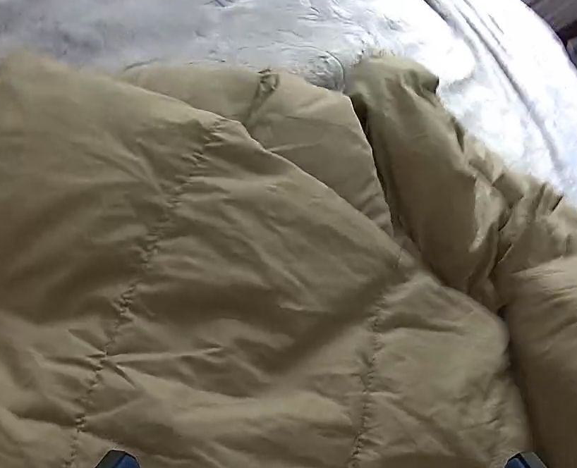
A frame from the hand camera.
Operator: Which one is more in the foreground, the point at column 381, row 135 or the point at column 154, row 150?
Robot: point at column 154, row 150
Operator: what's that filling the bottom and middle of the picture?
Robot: tan quilted fabric, like a puffer jacket
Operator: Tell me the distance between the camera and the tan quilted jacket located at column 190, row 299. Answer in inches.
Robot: 5.3
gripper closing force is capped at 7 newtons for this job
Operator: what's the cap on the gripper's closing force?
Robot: 7 newtons
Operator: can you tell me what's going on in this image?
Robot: a puffy tan quilted item, probably a jacket, lies crumpled on a light greyish surface, with small dark blue gripper tips just showing at the bottom edge.
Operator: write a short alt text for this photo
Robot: A close-up of tan quilted fabric bunched up on a pale grey surface.
